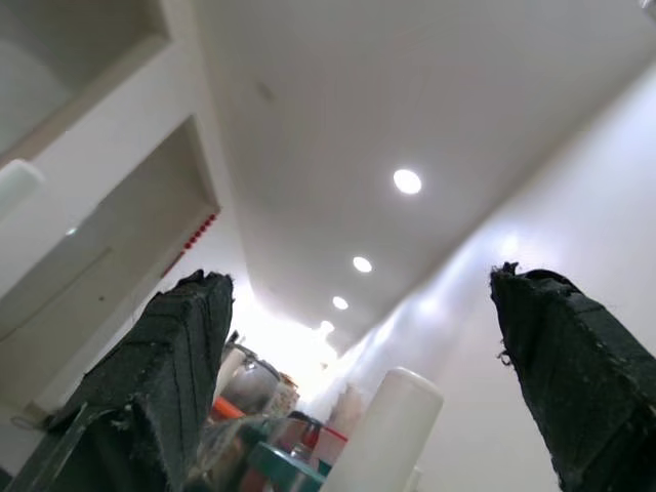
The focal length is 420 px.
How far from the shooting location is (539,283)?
8.9cm

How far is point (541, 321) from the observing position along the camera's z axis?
83mm

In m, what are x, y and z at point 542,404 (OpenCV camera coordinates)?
(0.042, 0.033, 0.082)

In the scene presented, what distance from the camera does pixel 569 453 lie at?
0.240 ft

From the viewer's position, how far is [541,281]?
89 mm

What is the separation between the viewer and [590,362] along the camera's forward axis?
68 millimetres

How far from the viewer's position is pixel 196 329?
0.255 ft

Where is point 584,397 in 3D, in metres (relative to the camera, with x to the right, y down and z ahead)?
(0.043, 0.026, 0.069)

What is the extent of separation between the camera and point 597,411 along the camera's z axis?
0.216 ft

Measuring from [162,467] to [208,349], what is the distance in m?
0.024

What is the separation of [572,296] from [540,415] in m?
0.025

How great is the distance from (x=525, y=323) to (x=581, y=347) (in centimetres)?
1.8

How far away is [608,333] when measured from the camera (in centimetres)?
6.9

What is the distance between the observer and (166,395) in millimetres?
66

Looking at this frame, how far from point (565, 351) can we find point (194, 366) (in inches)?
2.68

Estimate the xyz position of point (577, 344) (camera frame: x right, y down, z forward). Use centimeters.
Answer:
(4.3, 1.8, 7.2)
